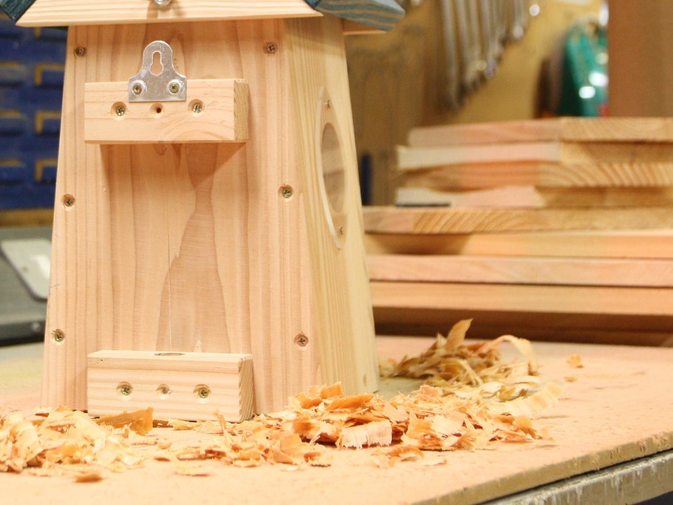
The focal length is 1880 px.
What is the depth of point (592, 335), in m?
1.555
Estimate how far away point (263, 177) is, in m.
1.204
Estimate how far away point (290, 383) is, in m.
1.195
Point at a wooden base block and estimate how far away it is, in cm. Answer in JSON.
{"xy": [170, 383], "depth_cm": 120.2}
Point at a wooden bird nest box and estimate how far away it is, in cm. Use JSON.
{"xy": [200, 142], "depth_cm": 121.5}
